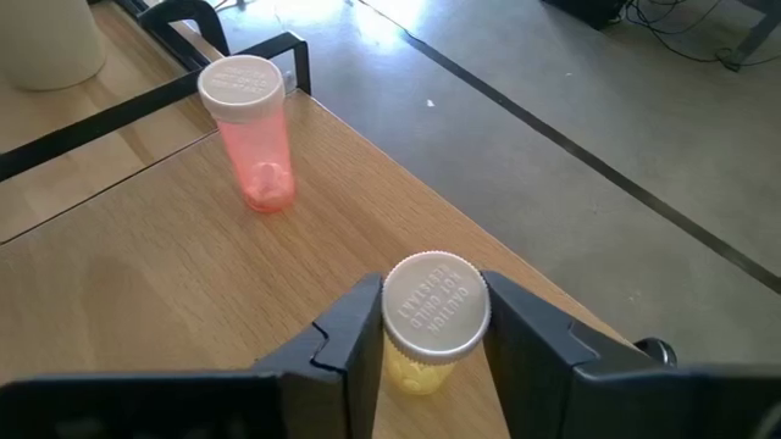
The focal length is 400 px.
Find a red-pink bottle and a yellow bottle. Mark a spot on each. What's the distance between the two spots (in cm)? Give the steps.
Red-pink bottle: pixel (239, 81), depth ≈ 12.8 cm
Yellow bottle: pixel (435, 290), depth ≈ 9.5 cm
Difference in the image plane ≈ 8.7 cm
Depth difference = 12.8 − 9.5 = 3.3 cm
Total distance = √(difference in the image plane² + depth difference²) = √(8.7² + 3.3²) = 9.3 cm
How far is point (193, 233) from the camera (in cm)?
16.7
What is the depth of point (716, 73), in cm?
213.1
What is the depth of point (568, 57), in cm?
203.4
